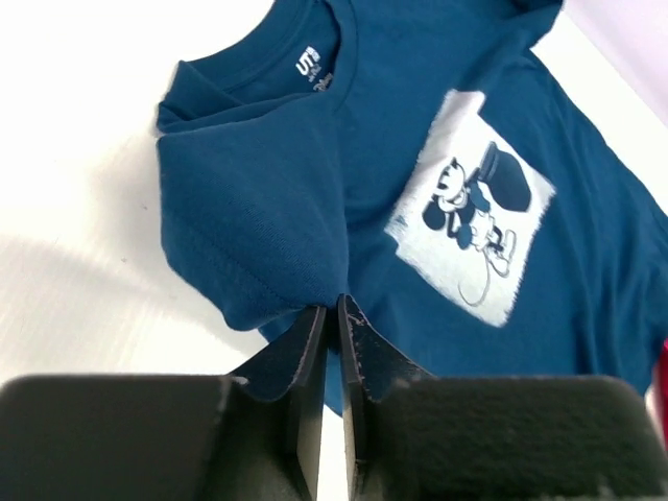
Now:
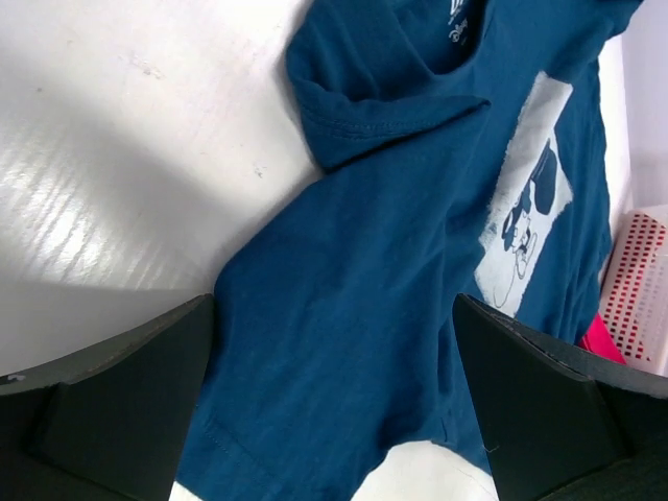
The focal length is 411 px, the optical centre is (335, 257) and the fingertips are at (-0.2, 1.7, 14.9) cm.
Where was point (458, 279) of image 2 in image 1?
[371, 269]
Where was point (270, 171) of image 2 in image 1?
[152, 202]
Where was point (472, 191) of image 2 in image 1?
[379, 198]
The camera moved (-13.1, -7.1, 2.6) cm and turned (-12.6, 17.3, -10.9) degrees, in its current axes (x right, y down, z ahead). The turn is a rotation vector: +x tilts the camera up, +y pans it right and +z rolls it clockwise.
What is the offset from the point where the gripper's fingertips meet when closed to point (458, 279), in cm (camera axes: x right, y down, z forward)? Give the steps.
Match in image 1: (371, 269)
Lens distortion: small
Corrected for the turn = (371, 269) rotated by (12.6, -17.3, 10.9) degrees = (251, 172)
Shift in x = 251 - 458 = -207 px
Pixels from centre = 251 - 335 = -84 px
Depth = (focal length * move right - pixels from centre * move ahead) / shift = (411 * (-13.1) - (-84) * 2.6) / (-207) = (-5384.1 - (-218.4)) / (-207) = -5165.7 / (-207) = 25.0 cm
Right of the camera = (x - centre x) * depth / focal length = (458 - 335) * 25.0 / 411 = 7.5 cm
Down from the camera = (y - centre y) * depth / focal length = (279 - 257) * 25.0 / 411 = 1.3 cm
Offset = (right, down, depth) - fingertips = (7.5, 1.3, 25.0) - (-0.2, 1.7, 14.9) = (7.7, -0.4, 10.1) cm
If I closed now, would that point be between the fingertips? no
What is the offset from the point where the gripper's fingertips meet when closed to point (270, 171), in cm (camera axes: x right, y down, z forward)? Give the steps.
Match in image 1: (152, 202)
Lens distortion: small
Corrected for the turn = (152, 202) rotated by (12.6, -17.3, 10.9) degrees = (-19, 22)
Shift in x = -19 - 270 = -289 px
Pixels from centre = -19 - 335 = -354 px
Depth = (focal length * move right - pixels from centre * move ahead) / shift = (411 * (-13.1) - (-354) * 2.6) / (-289) = (-5384.1 - (-920.4)) / (-289) = -4463.7 / (-289) = 15.4 cm
Right of the camera = (x - centre x) * depth / focal length = (270 - 335) * 15.4 / 411 = -2.4 cm
Down from the camera = (y - centre y) * depth / focal length = (171 - 257) * 15.4 / 411 = -3.2 cm
Offset = (right, down, depth) - fingertips = (-2.4, -3.2, 15.4) - (-0.2, 1.7, 14.9) = (-2.2, -4.9, 0.5) cm
If I closed now, would that point be between the fingertips? no
